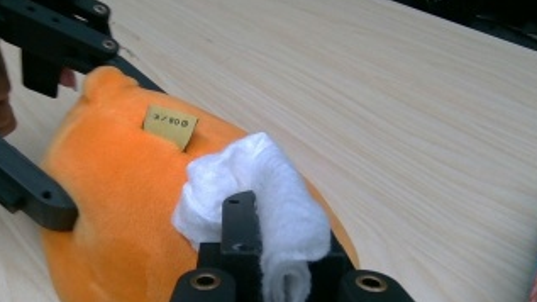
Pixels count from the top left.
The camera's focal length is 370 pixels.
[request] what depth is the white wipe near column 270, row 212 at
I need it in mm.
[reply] 87 millimetres
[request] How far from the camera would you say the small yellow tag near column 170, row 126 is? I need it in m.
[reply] 0.128 metres
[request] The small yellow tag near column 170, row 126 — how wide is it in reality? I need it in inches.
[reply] 0.4 inches
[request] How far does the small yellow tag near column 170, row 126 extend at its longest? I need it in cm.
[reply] 1.7 centimetres
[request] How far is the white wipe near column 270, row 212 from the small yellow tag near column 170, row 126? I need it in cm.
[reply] 5.8 centimetres
